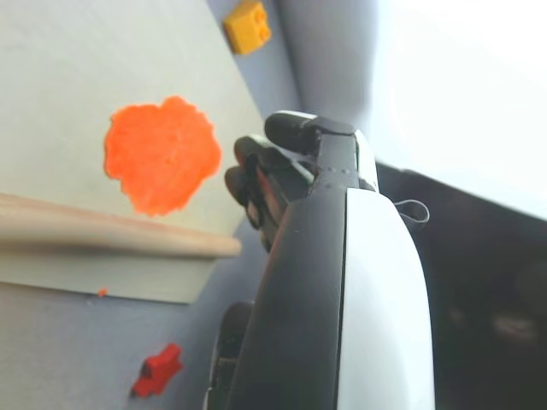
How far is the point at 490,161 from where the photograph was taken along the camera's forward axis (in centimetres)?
37.7

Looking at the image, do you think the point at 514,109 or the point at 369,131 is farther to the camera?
the point at 369,131

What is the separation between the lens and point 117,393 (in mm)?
291

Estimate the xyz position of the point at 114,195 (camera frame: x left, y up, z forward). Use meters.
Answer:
(0.131, 0.015, 0.198)

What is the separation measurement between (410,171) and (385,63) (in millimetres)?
221

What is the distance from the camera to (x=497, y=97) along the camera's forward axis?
0.289 metres

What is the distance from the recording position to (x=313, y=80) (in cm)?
35.7

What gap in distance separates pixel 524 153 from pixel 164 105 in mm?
410

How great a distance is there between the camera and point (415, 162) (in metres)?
0.448

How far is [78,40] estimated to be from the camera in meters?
0.144

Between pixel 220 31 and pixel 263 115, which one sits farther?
pixel 263 115

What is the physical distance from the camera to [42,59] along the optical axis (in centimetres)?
13.3

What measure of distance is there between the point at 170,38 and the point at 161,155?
8.5 centimetres

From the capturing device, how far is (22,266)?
6.36 inches

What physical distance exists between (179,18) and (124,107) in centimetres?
7.4

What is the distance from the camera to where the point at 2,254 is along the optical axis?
0.494ft

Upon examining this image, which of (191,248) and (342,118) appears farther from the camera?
(342,118)

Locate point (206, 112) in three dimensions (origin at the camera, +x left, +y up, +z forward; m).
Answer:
(0.079, 0.091, 0.244)

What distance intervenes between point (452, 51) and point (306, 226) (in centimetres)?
29.5

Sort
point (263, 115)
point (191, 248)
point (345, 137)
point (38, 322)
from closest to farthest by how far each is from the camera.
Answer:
point (345, 137) < point (38, 322) < point (191, 248) < point (263, 115)

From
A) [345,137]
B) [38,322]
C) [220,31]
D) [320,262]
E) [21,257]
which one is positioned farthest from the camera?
[220,31]

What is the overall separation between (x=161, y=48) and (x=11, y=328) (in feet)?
0.701

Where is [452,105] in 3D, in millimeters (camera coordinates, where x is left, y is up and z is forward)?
(-185, 129, 321)
